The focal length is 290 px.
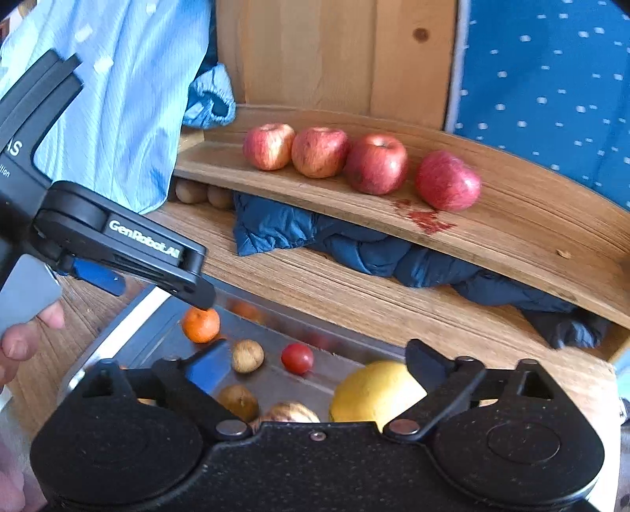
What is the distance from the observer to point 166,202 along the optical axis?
42.9 cm

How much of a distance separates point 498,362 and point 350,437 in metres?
0.239

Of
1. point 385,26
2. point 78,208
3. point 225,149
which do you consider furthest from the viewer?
point 225,149

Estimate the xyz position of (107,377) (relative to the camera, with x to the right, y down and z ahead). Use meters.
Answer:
(-0.064, 0.032, 0.068)

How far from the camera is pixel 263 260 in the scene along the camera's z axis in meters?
0.328

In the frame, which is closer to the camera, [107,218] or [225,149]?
[107,218]

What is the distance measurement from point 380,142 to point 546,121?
191mm

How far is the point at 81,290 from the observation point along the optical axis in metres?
0.279

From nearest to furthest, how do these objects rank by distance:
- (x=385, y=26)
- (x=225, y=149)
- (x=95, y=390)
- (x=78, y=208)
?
(x=95, y=390) → (x=78, y=208) → (x=385, y=26) → (x=225, y=149)

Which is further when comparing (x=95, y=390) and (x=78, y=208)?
(x=78, y=208)

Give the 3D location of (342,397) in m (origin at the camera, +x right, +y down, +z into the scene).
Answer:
(0.015, 0.079, 0.174)

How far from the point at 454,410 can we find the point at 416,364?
2.01 inches

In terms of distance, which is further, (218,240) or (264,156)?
(218,240)

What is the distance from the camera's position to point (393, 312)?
274 mm

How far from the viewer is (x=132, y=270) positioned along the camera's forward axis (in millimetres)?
120

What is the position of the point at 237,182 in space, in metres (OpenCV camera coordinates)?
(-0.097, -0.106, 0.331)

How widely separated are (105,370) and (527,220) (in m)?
0.383

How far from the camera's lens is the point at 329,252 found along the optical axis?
1.099 ft

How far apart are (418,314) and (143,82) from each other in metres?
0.487

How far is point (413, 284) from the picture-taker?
29.4cm

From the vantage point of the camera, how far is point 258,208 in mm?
330

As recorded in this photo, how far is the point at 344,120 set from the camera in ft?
1.078

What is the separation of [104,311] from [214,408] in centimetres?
28.8
